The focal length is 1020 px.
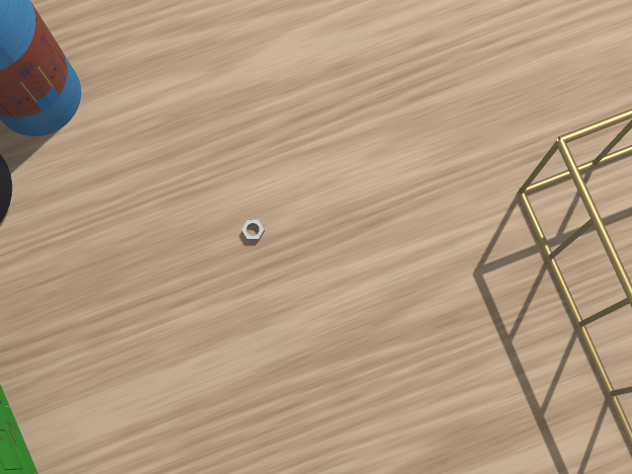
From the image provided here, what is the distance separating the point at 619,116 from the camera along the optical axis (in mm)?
566

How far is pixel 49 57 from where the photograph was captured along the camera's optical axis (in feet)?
2.02

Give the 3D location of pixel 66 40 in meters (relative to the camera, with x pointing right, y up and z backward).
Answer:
(-0.172, 0.135, -0.703)

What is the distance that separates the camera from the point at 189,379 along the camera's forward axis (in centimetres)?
65.4

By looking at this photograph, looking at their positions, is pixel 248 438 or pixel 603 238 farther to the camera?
pixel 248 438

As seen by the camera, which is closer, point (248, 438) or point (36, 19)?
point (36, 19)

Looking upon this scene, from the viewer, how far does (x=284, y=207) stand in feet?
2.22

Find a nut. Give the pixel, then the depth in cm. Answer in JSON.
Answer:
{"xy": [248, 225], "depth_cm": 67.0}

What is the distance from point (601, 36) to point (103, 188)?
0.36m

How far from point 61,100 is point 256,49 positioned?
136mm

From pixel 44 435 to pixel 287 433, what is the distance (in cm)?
15.4

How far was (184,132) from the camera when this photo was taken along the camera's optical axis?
68.9cm

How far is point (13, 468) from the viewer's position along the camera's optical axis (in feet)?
1.95

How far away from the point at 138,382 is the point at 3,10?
0.25 m

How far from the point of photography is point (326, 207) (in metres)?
0.68

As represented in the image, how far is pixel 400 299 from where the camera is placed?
26.17 inches

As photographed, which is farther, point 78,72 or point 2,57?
point 78,72

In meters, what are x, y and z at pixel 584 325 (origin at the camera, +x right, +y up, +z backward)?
(0.171, -0.056, -0.648)
